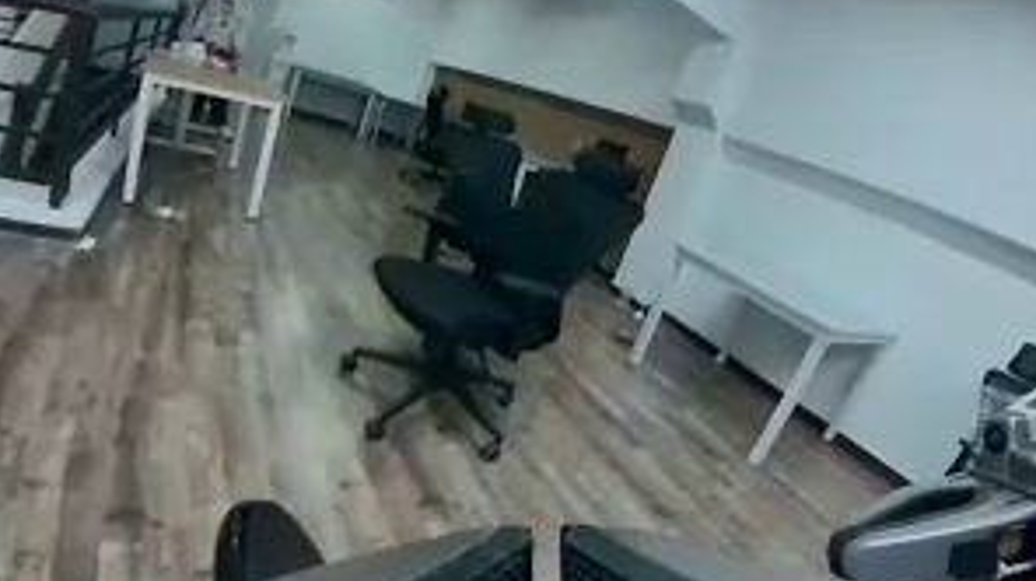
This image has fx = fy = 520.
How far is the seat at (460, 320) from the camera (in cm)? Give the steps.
Physical size ≈ 102.8 cm
Edges: (408, 408), (548, 173)
Size in pixels = sqrt((548 - 408)^2 + (408 - 173)^2) = 274 px
Depth = focal length * physical size / size in pixels = 520 * 102.8 / 274 = 195.1 cm
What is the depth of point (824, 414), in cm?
287.3
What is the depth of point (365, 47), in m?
5.238
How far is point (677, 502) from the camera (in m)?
1.802
